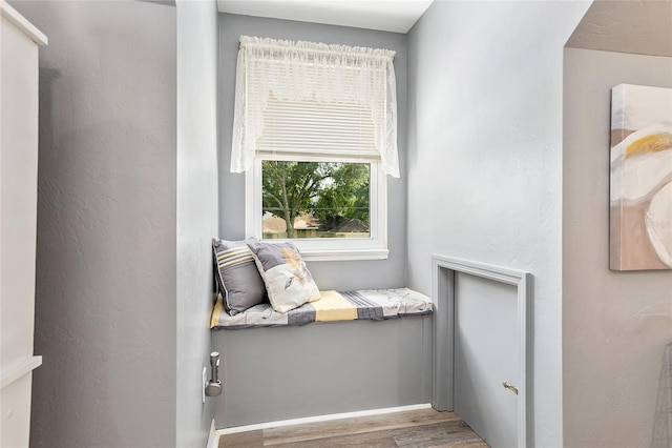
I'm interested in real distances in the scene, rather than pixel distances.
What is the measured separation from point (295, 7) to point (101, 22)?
1802 mm

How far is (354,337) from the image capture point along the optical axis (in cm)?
227

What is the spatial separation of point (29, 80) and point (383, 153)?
2.23 metres

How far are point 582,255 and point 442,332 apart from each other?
3.65 feet

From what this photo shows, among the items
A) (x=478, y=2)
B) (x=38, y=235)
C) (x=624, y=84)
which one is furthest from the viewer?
(x=478, y=2)

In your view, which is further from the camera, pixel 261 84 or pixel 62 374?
pixel 261 84

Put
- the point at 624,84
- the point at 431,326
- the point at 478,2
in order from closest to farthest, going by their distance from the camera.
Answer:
the point at 624,84, the point at 478,2, the point at 431,326

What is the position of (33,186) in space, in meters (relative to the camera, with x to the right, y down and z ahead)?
(-0.61, -0.08, 0.75)

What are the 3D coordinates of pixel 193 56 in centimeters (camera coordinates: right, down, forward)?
(-53, -62, 138)

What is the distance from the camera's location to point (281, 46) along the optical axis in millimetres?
2576

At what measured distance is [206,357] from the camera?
1.80 meters

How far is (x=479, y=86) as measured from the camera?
6.39ft

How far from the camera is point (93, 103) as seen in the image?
96 cm

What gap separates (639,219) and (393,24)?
2.06 metres

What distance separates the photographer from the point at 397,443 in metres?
1.99

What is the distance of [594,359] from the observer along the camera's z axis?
1.44 metres

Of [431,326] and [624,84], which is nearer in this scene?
[624,84]

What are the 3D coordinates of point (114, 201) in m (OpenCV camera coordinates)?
(-0.58, -0.06, 0.98)

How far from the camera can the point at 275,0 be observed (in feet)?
7.86

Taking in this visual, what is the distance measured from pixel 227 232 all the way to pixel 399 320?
1302 mm

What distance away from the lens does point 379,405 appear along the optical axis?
2303mm

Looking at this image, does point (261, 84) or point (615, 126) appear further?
point (261, 84)

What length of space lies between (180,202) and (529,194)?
137cm
